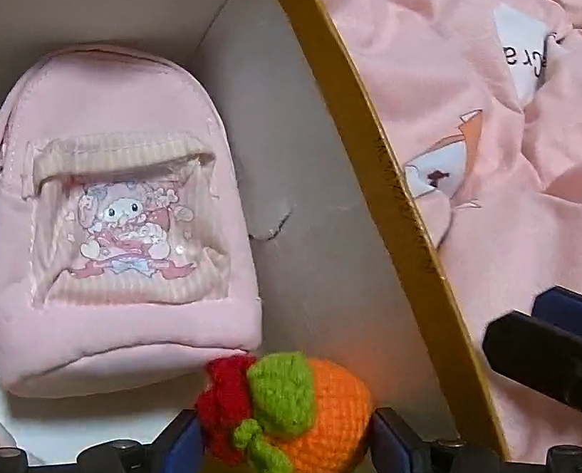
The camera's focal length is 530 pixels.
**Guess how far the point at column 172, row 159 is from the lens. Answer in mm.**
166 millimeters.

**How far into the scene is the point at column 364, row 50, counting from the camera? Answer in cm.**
30.1 centimeters.

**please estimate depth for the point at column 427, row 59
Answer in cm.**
32.7 centimeters.

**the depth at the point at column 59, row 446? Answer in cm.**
16.4 centimeters.

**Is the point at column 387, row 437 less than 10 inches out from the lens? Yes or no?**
Yes.

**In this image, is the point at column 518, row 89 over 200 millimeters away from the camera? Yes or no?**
Yes.

